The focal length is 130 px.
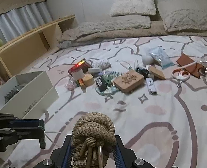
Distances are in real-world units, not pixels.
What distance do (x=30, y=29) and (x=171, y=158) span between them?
60.89 inches

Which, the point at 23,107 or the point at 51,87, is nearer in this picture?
the point at 23,107

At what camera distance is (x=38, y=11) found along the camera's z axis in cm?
119.8

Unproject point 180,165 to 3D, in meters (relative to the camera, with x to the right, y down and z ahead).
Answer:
(0.125, 0.116, 0.136)

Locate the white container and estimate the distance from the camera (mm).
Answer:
(27, 93), 327 mm

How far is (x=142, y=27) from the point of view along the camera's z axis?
2.622 feet

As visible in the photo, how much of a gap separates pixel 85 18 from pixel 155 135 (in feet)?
4.81

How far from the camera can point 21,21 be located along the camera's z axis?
1.02 metres

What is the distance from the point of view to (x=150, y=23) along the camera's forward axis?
0.80 metres

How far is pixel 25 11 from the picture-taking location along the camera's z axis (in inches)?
41.31

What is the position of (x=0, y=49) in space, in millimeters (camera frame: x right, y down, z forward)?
(-690, -278, 624)

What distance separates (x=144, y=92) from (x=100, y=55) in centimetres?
42.6

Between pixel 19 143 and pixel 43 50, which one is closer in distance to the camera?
pixel 19 143

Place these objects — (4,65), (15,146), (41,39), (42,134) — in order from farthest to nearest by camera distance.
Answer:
(41,39), (4,65), (15,146), (42,134)

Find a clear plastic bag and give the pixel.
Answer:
(160, 55)

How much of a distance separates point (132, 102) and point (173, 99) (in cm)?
10.4

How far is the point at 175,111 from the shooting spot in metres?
0.23

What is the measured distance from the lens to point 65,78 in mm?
580

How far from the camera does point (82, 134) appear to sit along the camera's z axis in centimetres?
8.9
